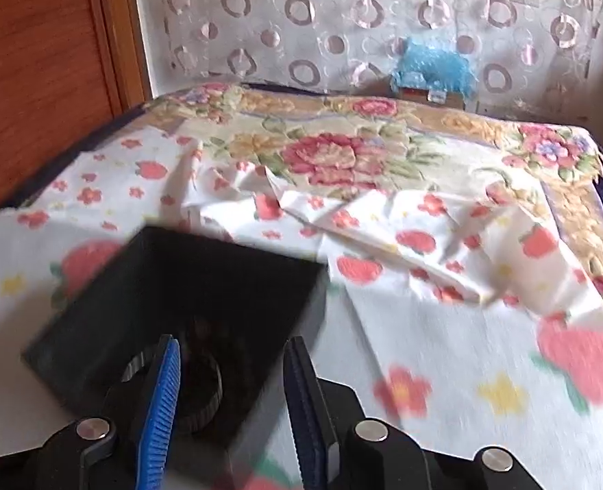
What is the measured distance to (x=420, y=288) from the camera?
0.679 metres

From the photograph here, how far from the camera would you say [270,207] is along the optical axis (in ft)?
2.817

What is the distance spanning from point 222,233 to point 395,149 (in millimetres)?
581

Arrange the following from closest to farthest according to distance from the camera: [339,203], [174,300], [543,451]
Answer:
1. [543,451]
2. [174,300]
3. [339,203]

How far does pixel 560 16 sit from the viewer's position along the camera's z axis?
4.698 feet

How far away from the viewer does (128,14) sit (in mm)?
1869

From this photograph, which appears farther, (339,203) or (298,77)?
(298,77)

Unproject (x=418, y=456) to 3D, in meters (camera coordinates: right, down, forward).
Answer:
(0.024, 0.040, 0.072)

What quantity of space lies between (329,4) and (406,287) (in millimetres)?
1598

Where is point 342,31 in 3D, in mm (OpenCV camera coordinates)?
(228, -1006, 1822)

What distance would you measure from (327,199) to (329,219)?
0.289 feet

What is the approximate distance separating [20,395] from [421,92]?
1842mm

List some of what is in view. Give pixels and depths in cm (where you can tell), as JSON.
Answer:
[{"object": "floral bedspread", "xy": [371, 154], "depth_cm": 107.9}, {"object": "box", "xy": [179, 325]}]

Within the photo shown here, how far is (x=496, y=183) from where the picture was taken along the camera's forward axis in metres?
0.966

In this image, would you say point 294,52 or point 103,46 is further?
point 294,52

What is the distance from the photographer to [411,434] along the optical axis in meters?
0.213

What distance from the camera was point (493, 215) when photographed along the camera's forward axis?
2.521ft

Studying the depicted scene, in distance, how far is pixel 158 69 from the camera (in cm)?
216.1
